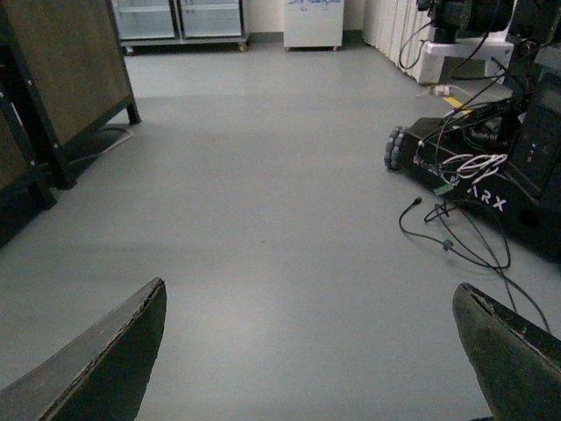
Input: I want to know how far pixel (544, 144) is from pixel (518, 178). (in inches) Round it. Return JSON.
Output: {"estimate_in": 3}
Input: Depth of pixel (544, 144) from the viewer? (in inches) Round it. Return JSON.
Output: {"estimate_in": 29}
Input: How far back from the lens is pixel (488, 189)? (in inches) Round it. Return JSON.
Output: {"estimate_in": 36}
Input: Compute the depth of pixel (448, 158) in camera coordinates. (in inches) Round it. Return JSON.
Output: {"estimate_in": 40}
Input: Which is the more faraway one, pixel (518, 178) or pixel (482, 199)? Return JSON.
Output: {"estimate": "pixel (482, 199)"}
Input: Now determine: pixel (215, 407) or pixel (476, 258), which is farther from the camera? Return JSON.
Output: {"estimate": "pixel (476, 258)"}
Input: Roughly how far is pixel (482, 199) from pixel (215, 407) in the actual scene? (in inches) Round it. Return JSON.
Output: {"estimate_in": 33}
